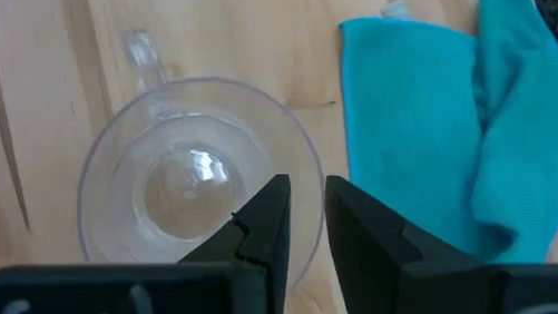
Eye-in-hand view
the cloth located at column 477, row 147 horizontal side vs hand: Right
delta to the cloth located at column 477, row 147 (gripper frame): Right 0.115 m, down 0.033 m, forward 0.110 m
